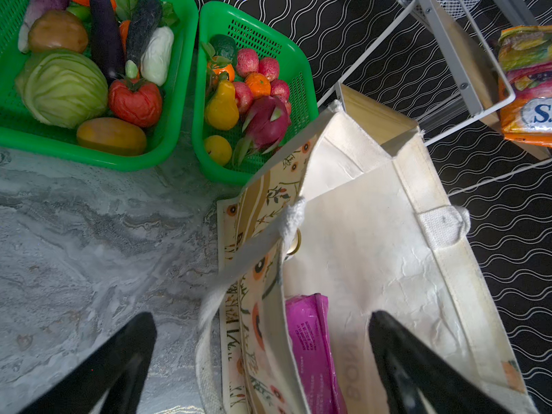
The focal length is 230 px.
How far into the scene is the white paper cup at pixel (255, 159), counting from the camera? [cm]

This photo doesn't show any white paper cup.

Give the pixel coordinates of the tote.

(368, 251)

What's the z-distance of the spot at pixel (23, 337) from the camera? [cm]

The estimated depth of the spot at pixel (23, 337) from the camera is 25.0 centimetres.

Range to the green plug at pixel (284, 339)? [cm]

I'd need a view that shows the green plug, and this one doesn't.

